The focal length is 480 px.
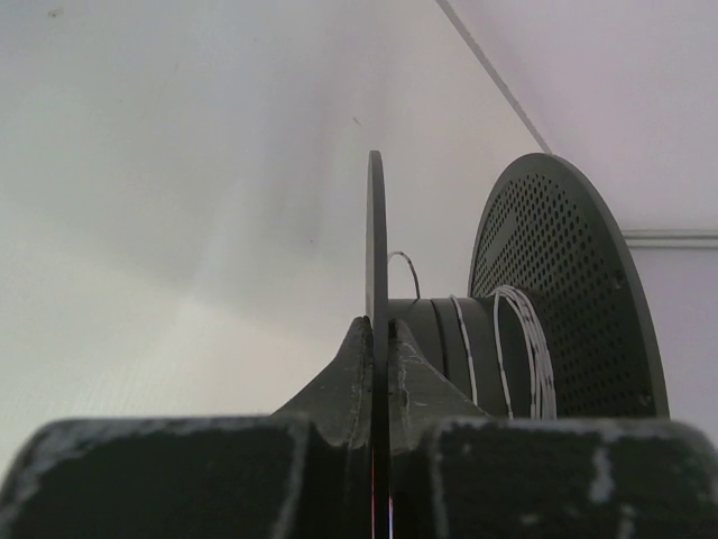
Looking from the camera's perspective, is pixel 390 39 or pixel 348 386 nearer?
pixel 348 386

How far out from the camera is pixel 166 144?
1.004 feet

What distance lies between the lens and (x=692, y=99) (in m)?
0.54

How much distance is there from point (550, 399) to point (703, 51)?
1.682 feet

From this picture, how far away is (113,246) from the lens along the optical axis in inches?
11.33

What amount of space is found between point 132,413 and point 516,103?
1.888 feet

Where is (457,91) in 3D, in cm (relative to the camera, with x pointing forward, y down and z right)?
(52.4, -19.6, 10.8)

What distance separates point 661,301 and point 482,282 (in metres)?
0.78

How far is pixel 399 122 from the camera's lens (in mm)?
458

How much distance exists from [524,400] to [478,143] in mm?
450

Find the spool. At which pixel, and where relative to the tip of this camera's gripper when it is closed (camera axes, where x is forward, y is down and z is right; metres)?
(573,282), offset (-0.002, -0.014, 0.060)

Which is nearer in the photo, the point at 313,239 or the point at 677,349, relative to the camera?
the point at 313,239

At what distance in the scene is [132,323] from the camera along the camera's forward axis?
29.7 cm

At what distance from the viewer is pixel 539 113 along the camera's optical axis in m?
0.66

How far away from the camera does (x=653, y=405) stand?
112 millimetres

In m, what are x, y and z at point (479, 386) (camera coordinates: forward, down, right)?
(0.165, 0.041, 0.042)

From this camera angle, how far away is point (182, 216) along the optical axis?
0.32 m

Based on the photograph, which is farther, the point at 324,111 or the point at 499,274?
the point at 324,111
